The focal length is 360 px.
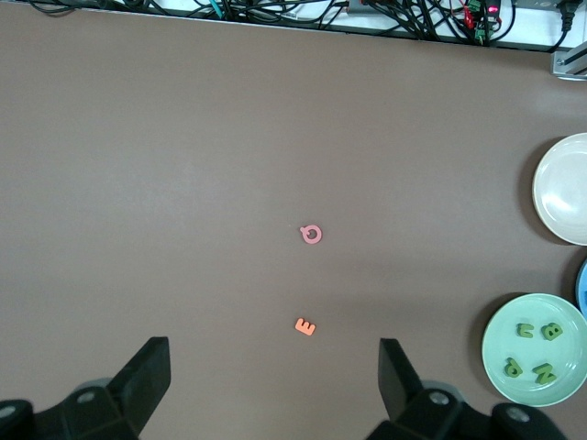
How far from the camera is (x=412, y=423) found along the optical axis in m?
0.090

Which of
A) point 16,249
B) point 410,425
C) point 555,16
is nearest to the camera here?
point 410,425

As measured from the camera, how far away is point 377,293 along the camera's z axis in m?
0.633

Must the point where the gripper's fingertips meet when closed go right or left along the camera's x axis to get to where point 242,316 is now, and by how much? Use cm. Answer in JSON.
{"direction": "left", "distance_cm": 8.4}

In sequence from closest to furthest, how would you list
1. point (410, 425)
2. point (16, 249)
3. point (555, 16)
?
point (410, 425) → point (16, 249) → point (555, 16)

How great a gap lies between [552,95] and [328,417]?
28.00 inches

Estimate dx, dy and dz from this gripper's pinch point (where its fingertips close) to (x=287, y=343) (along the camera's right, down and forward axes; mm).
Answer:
(-5, 149, 463)

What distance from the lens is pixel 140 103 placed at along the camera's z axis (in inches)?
24.31

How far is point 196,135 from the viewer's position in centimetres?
62.1

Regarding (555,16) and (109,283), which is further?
(555,16)

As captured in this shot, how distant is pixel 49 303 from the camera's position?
611mm

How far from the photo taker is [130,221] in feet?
2.023

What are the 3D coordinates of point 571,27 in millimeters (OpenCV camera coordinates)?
(511, -365, 657)

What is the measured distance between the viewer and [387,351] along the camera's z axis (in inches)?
5.38

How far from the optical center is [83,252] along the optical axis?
61.4cm

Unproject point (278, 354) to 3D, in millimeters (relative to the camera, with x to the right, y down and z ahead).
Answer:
(-32, 230, 627)

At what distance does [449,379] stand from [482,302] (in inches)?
5.97

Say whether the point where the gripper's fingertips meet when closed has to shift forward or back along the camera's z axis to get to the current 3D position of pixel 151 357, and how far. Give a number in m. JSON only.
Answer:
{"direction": "back", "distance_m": 0.031}

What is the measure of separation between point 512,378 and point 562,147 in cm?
42.4

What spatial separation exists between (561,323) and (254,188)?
60.2 centimetres

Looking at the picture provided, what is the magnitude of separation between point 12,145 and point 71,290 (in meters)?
0.270

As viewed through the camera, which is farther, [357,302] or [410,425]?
[357,302]

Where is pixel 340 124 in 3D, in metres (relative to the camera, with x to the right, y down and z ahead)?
(0.079, -0.177, 0.631)

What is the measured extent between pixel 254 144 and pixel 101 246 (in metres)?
0.320

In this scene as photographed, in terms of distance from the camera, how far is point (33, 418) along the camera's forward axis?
10.1 cm

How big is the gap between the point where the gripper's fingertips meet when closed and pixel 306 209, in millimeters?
473

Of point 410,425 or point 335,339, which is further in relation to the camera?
point 335,339
